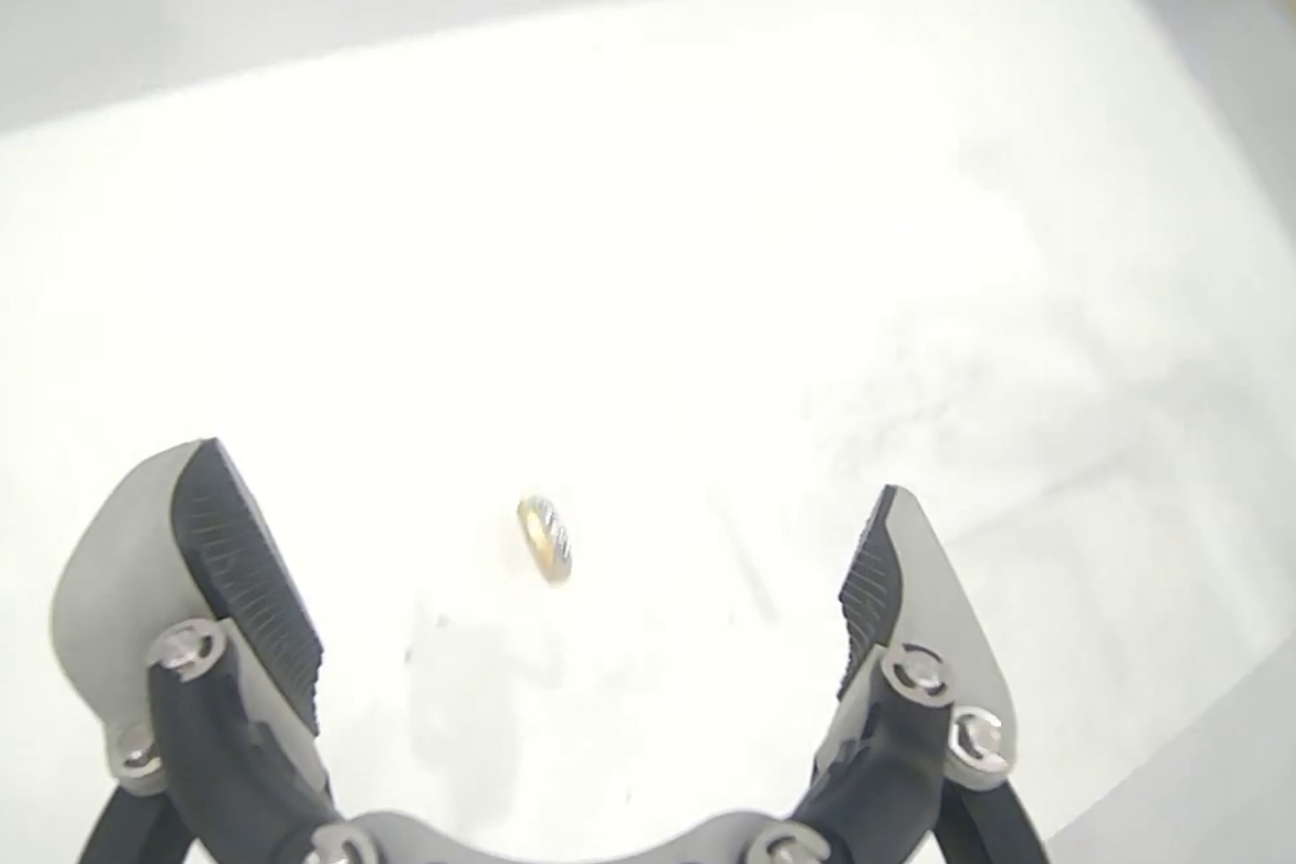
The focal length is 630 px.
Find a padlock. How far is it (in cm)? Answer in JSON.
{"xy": [544, 534], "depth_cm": 30.8}
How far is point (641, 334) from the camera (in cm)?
36.9
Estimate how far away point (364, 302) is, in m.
0.344
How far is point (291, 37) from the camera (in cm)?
119.1
